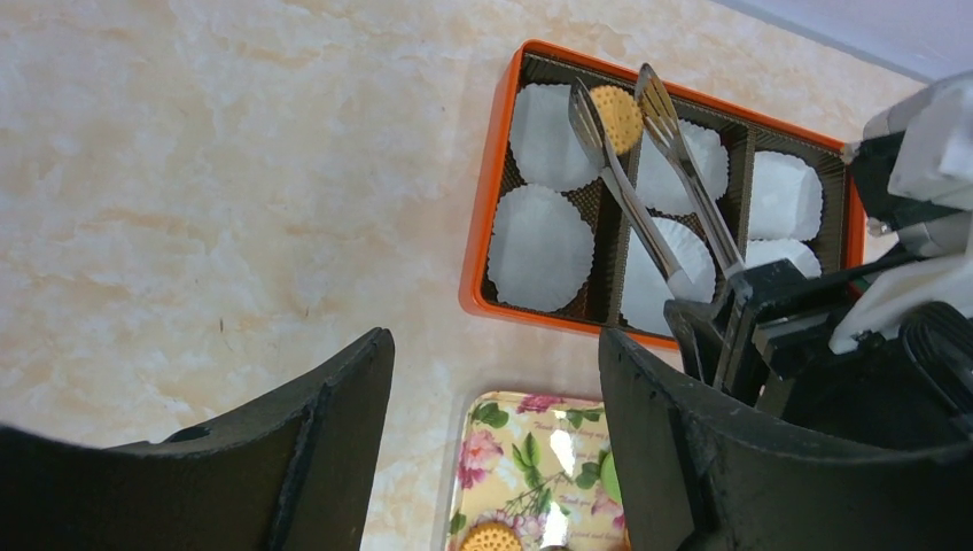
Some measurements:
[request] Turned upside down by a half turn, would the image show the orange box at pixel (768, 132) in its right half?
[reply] no
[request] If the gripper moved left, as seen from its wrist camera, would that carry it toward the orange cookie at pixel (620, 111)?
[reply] no
